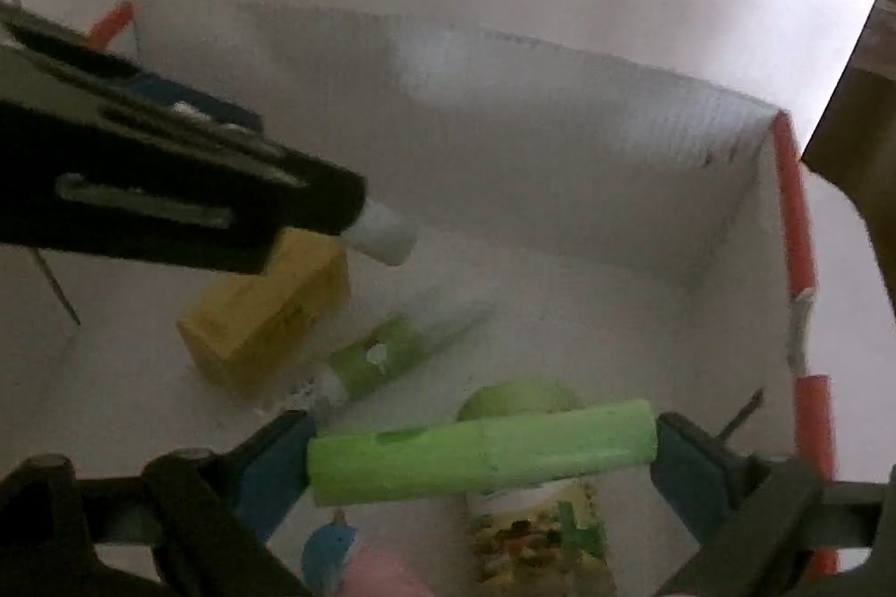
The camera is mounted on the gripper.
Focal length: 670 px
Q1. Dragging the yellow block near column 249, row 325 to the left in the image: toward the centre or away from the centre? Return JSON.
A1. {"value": "away from the centre"}

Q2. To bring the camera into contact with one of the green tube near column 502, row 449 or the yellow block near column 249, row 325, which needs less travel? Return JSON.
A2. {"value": "the green tube"}

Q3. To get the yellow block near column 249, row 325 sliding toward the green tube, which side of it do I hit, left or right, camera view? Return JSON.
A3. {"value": "left"}

